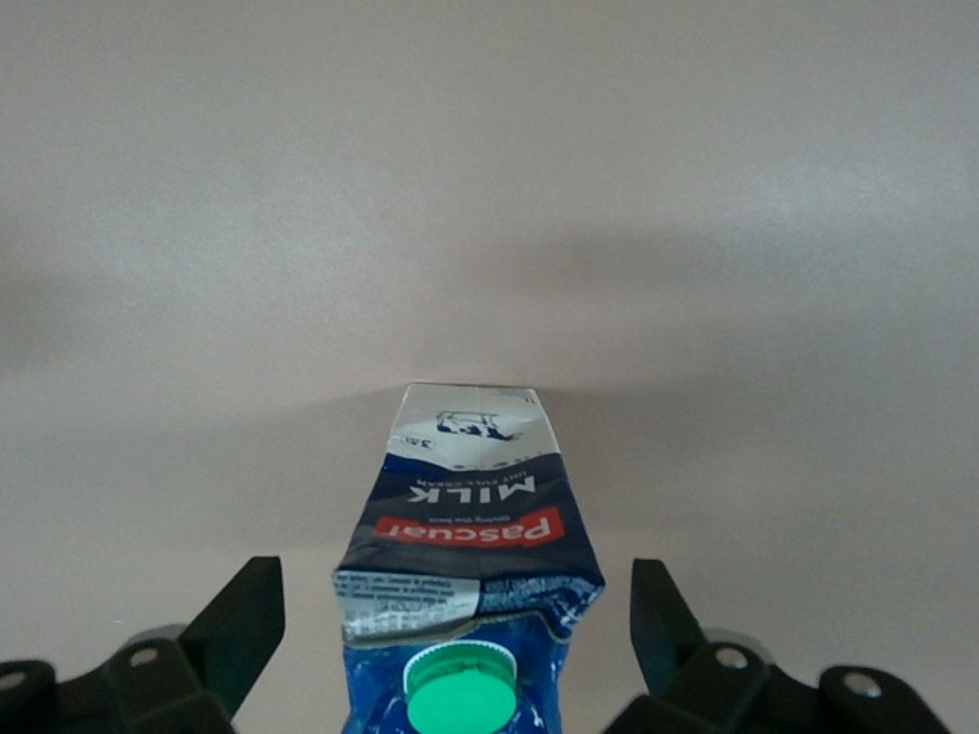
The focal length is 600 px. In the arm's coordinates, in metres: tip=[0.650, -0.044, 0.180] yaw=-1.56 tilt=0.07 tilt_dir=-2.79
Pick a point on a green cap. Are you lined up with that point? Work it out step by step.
Green cap: at (465, 696)
Spot straight below the gripper: (457, 597)
Offset right in the picture ≈ 0.002 m
Offset up in the picture ≈ -0.021 m
Picture right, in the arm's axes = (cos(yaw), sin(yaw)) = (cos(-1.56), sin(-1.56)) = (0.011, -1.000)
Picture up, in the arm's axes = (-sin(yaw), cos(yaw)) = (1.000, 0.011)
Move = offset right × picture right + offset up × picture up = 0.002 × (0.011, -1.000) + (-0.021) × (1.000, 0.011) = (-0.021, -0.002) m
Goal = tip + move = (0.650, -0.044) + (-0.021, -0.002) = (0.629, -0.046) m
Length of the move = √((-0.021)² + (-0.002)²) = 0.021 m
Lined up (within 0.02 m)? 0.021 ≥ 0.02, so no
